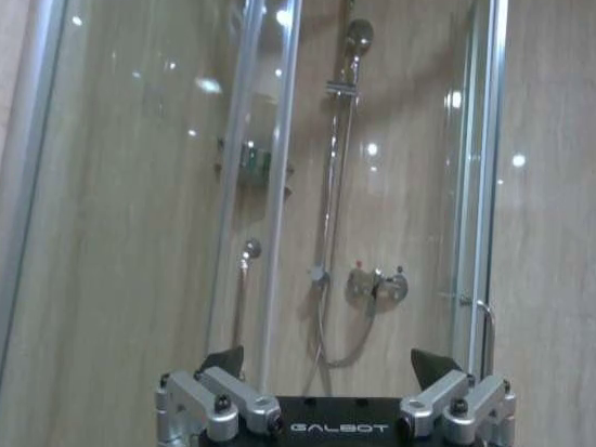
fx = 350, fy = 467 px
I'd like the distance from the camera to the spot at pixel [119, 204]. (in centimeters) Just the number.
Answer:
77.8
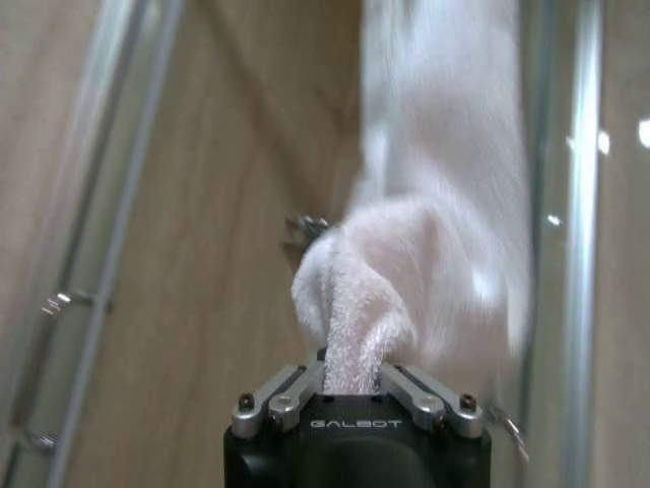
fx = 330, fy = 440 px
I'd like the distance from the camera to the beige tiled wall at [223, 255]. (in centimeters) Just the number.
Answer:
90.0
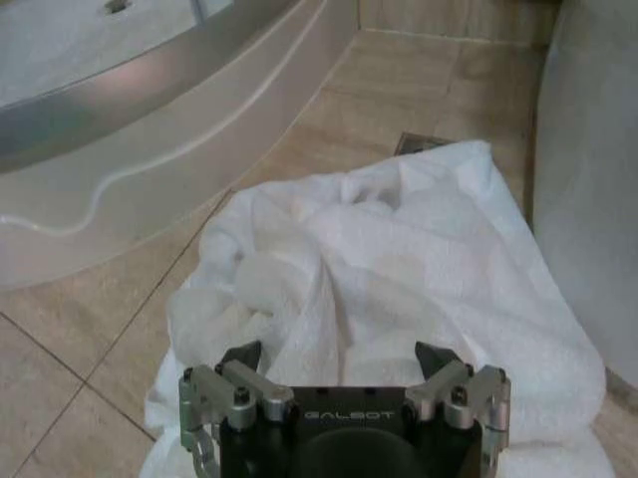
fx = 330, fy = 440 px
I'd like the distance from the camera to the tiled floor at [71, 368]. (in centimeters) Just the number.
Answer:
34.9
